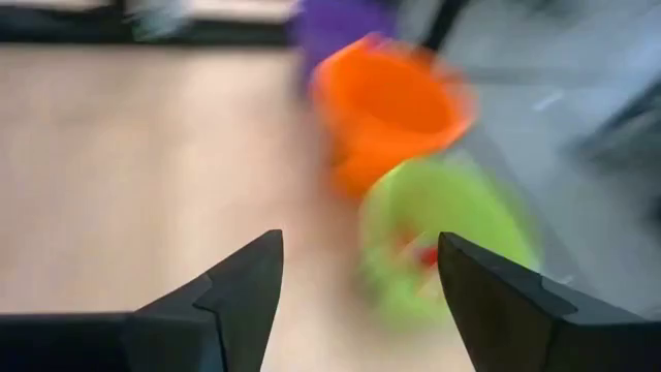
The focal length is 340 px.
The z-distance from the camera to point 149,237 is 343 mm.
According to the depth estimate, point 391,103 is 432 mm from the camera.
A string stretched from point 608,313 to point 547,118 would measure 2677 mm.
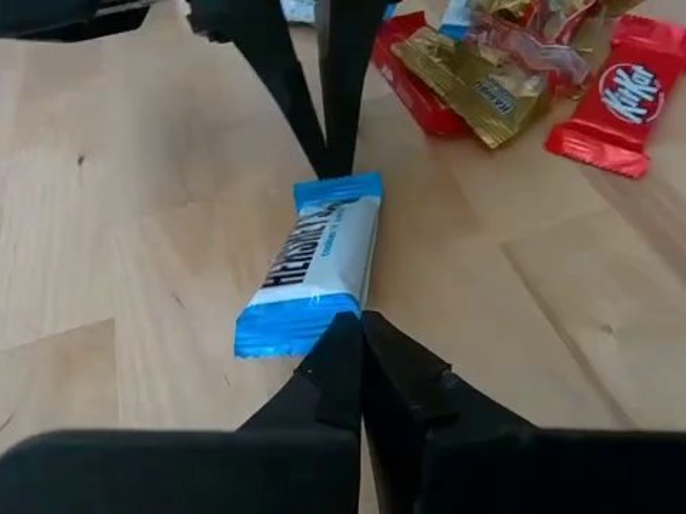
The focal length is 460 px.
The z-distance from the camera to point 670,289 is 157 mm.
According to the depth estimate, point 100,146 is 216 mm from the camera.
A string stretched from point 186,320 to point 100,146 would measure 114 mm.
